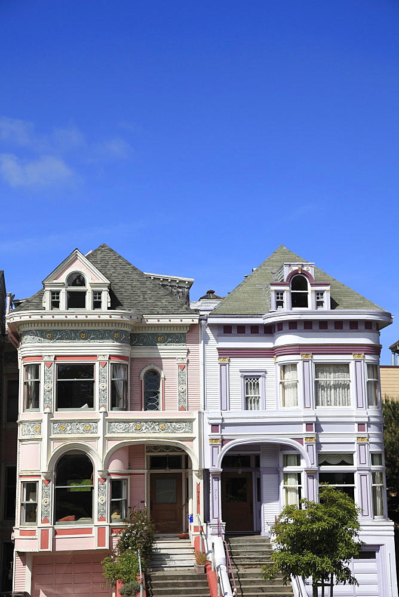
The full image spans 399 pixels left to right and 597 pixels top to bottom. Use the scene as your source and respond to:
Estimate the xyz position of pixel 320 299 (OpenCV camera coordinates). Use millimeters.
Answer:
(4902, 61, 31656)

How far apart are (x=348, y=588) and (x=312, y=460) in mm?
4744

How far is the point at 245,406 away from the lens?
3133cm

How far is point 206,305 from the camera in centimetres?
3219

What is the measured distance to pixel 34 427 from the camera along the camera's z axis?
29609mm

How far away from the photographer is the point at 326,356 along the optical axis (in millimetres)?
30750

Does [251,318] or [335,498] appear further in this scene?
[251,318]

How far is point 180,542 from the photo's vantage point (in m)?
29.5

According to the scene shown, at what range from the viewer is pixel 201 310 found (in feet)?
105

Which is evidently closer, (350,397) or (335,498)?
(335,498)

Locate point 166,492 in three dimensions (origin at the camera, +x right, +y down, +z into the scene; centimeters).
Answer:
(-133, 779, 3131)

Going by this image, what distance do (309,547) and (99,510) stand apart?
885 cm

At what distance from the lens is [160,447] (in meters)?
31.0

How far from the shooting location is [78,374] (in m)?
30.3

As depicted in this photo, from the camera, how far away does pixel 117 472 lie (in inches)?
1163

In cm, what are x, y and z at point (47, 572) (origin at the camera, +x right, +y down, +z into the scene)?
(-568, 1026, 2920)

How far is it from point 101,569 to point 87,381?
23.1 ft

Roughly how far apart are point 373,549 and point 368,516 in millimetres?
1217

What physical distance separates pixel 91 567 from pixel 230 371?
917 centimetres

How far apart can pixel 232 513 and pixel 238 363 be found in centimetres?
606
